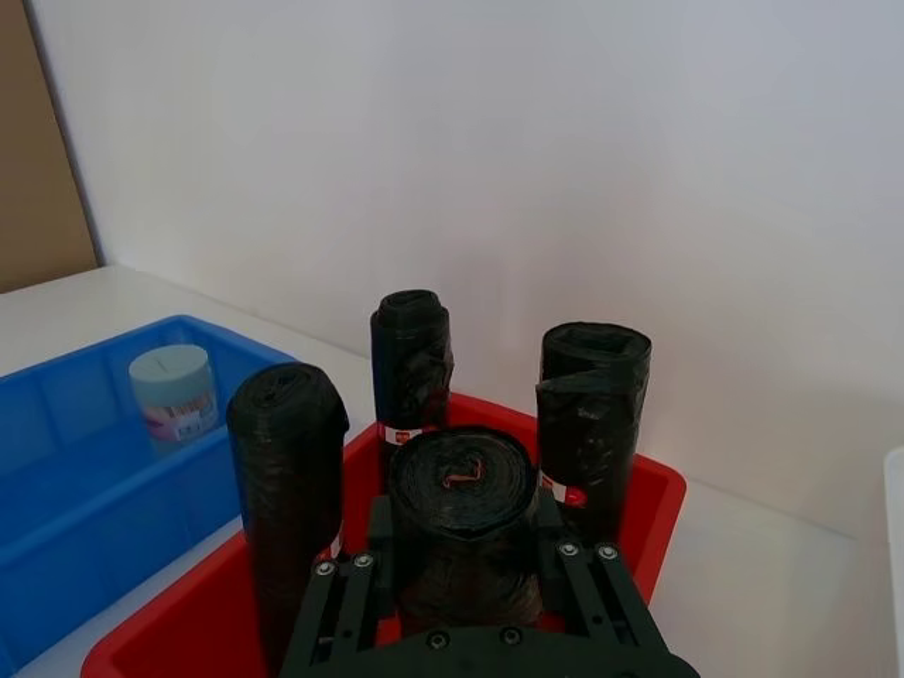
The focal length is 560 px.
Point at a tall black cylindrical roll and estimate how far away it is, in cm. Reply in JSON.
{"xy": [287, 420], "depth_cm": 19.0}
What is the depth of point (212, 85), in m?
0.519
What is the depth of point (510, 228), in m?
0.411
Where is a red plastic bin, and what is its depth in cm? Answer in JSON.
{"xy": [195, 629], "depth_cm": 23.7}
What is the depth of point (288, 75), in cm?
46.7
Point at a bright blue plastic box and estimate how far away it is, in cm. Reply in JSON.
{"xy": [99, 512], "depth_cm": 27.5}
